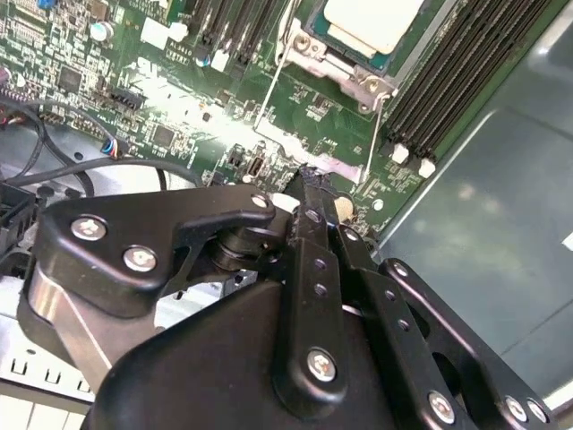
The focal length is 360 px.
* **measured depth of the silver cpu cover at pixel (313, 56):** 19.2 cm
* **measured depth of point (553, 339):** 12.4 cm
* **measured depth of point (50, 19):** 18.5 cm
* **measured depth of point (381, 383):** 7.3 cm
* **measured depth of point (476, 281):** 16.8 cm
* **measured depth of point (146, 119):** 21.3 cm
